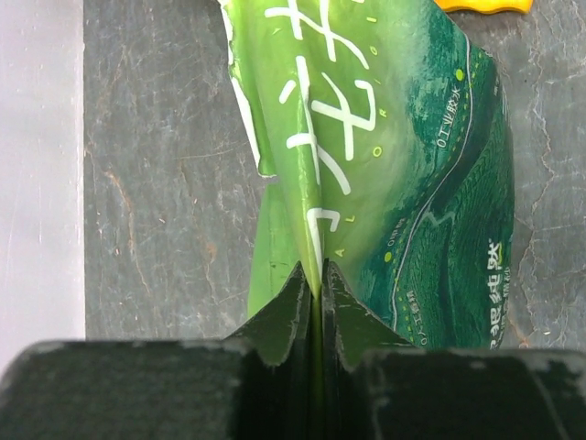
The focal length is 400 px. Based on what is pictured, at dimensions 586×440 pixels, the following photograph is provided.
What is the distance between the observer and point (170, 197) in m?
0.484

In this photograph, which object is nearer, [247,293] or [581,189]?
[581,189]

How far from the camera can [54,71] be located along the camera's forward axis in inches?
22.32

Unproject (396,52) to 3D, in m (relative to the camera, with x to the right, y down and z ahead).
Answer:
(0.040, -0.066, 0.152)

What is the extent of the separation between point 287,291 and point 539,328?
0.235m

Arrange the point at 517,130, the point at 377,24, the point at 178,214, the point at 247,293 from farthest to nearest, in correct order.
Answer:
the point at 178,214 → the point at 247,293 → the point at 517,130 → the point at 377,24

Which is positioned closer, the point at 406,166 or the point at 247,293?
the point at 406,166

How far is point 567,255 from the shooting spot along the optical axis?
0.819 feet

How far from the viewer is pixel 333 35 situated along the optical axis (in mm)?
138

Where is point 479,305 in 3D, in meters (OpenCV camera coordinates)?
(0.104, 0.048, 0.213)

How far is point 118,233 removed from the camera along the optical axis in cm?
55.0

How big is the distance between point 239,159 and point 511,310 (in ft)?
0.938

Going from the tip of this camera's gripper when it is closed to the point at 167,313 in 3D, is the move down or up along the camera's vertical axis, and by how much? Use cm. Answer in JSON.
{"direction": "down", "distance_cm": 9.7}

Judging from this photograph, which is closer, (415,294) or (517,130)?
(415,294)

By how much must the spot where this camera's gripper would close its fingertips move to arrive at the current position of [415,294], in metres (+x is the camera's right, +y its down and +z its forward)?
(0.045, 0.015, 0.026)

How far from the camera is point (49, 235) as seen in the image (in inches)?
22.85

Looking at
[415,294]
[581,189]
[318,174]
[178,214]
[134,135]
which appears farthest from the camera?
[134,135]

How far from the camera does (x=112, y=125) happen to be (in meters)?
0.547

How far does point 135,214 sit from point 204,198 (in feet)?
0.427

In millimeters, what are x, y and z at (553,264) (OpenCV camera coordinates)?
(177, 30, 254)

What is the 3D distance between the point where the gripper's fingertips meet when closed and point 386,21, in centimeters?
9.9

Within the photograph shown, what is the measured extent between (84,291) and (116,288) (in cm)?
8.6

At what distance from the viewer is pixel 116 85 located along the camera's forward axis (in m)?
0.537

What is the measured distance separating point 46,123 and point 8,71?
71 mm

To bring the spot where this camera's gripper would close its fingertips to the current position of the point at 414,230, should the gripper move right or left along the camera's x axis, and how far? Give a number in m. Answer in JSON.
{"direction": "right", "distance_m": 0.043}

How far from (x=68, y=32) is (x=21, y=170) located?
20.5cm

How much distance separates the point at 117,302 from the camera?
0.562 meters
